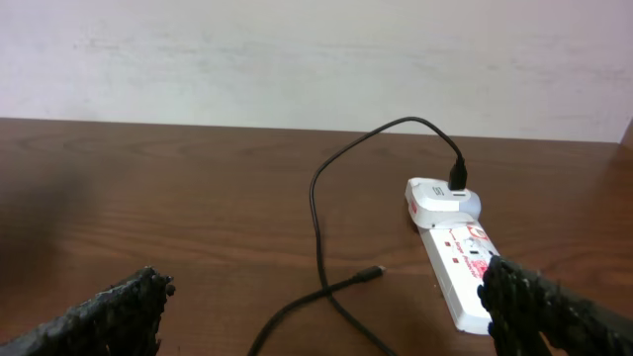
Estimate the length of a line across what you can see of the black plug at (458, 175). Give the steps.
Physical span ≈ 3.4 cm
Edge pixels: (456, 190), (461, 157)
Span in pixels = √((461 − 456)² + (190 − 157)²) = 33 px
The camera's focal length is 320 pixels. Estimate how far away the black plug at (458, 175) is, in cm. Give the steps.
Distance = focal length × physical span ÷ span in pixels = 320 × 3.4 ÷ 33 = 33.0 cm
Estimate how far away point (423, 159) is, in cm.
51.5
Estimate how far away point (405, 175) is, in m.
0.471
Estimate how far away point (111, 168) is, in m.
0.470
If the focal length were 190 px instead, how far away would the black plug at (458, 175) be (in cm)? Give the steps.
Distance = focal length × physical span ÷ span in pixels = 190 × 3.4 ÷ 33 = 19.6 cm
